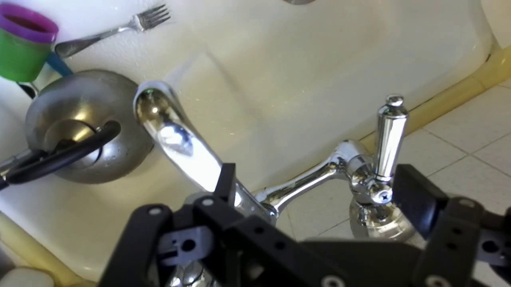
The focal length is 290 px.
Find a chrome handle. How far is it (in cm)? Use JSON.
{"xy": [393, 113], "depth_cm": 19.5}
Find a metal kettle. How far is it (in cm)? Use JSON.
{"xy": [89, 142], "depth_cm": 35.5}
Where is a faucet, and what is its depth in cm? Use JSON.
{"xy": [378, 221], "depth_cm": 29.4}
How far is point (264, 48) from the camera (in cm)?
52.4
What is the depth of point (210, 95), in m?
0.545
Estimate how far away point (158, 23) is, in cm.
49.2
